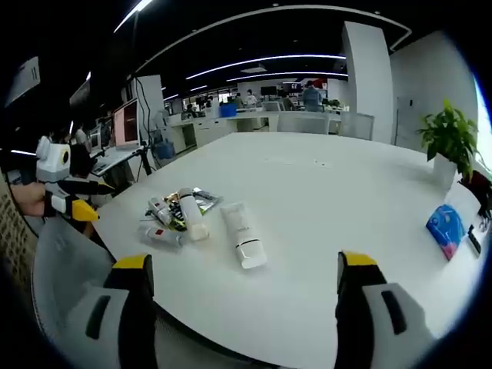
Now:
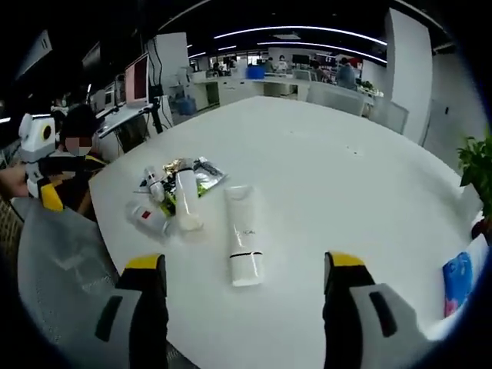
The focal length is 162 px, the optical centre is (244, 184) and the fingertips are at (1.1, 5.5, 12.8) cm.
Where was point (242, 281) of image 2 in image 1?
[250, 263]
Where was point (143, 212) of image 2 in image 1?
[156, 230]
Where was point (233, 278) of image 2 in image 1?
[242, 261]
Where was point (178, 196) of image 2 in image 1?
[185, 214]
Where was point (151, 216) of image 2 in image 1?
[165, 232]
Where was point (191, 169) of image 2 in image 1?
[191, 195]
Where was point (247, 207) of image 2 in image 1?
[241, 216]
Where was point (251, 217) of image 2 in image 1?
[247, 222]
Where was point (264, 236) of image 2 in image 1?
[262, 237]
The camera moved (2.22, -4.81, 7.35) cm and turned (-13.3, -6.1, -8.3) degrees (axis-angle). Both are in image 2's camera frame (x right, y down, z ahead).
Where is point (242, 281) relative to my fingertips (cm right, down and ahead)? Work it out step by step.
In image 1: (250, 263)
Lens distortion: too large to triangulate
Depth ≈ 16.2 cm
Right of the camera ≈ -0.3 cm
Down from the camera ≈ 11.2 cm
Offset = (right, down, depth) - fingertips = (-0.3, 11.2, 16.2) - (1.1, 5.5, 12.8) = (-1.4, 5.7, 3.4) cm
Between the fingers? no
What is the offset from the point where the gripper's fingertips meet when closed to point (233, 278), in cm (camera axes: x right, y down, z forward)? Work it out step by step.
In image 1: (242, 261)
Lens distortion: too large to triangulate
Depth ≈ 16.4 cm
Right of the camera ≈ -1.3 cm
Down from the camera ≈ 10.9 cm
Offset = (right, down, depth) - fingertips = (-1.3, 10.9, 16.4) - (1.1, 5.5, 12.8) = (-2.4, 5.4, 3.6) cm
Between the fingers? no
